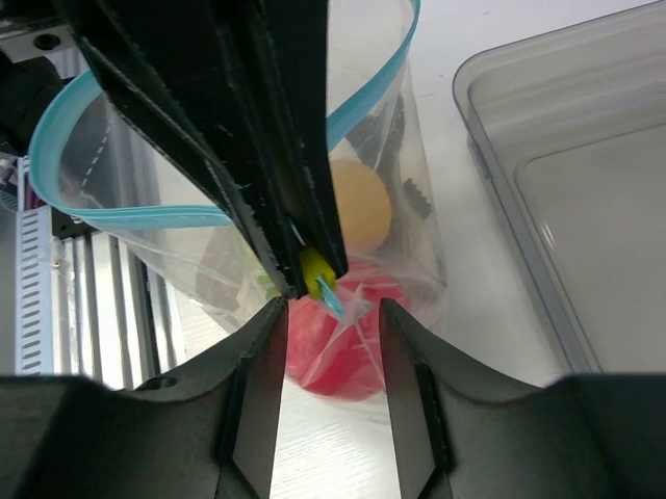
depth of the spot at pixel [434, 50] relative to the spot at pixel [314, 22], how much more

By about 39.2 centimeters.

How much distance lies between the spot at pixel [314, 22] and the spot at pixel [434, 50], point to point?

Straight line: 45.2 centimeters.

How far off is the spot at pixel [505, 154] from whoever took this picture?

Approximately 40.8 centimeters.

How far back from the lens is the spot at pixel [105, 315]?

The camera is 40.7 centimeters from the spot at pixel [105, 315].

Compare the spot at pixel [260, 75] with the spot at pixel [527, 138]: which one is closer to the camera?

That would be the spot at pixel [260, 75].

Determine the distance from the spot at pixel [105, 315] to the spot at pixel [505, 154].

Straight line: 43.4 centimeters.

